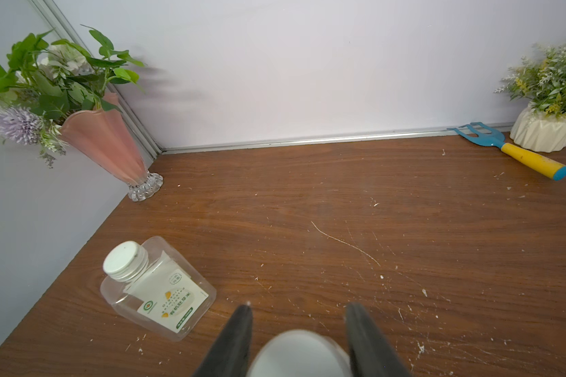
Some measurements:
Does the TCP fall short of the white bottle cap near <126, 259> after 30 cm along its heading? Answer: No
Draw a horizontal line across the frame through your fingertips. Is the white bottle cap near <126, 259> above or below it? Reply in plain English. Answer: In the frame, the white bottle cap near <126, 259> is above the fingertips.
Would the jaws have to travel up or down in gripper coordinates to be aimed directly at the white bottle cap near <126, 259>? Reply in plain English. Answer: Shift down.
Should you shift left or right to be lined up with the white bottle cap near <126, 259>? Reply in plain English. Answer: Hmm, left.
